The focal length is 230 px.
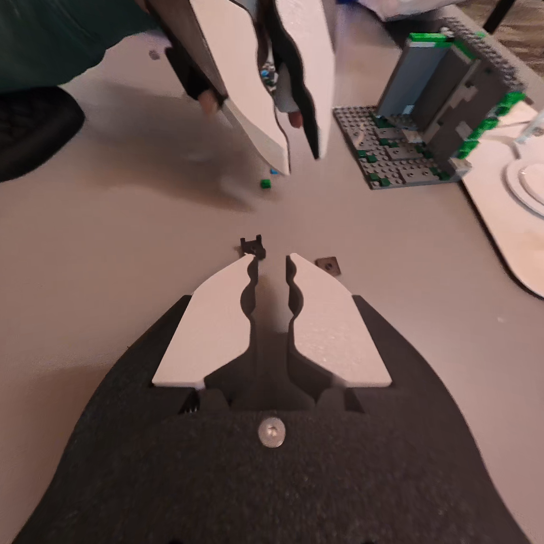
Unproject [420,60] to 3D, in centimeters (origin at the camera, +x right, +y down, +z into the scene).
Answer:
(13.8, -19.7, 21.2)

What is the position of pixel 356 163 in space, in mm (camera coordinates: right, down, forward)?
(86, -110, 232)

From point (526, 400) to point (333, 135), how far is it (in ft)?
0.887

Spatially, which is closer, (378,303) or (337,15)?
(378,303)

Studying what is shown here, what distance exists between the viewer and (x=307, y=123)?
0.150 m

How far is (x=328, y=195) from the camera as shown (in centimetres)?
21.1

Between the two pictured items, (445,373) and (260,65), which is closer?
(445,373)

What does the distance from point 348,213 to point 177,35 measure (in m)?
0.159

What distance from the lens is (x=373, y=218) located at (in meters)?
0.203

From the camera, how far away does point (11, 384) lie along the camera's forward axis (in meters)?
0.130

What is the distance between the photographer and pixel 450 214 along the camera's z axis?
0.694ft

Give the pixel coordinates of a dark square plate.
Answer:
(328,265)

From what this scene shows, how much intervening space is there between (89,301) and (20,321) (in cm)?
3.9

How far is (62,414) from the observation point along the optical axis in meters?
0.125

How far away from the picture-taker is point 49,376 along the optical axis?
13.3cm

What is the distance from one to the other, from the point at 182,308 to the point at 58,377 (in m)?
0.111

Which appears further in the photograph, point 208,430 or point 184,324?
point 184,324

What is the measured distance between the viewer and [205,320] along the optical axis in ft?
0.272
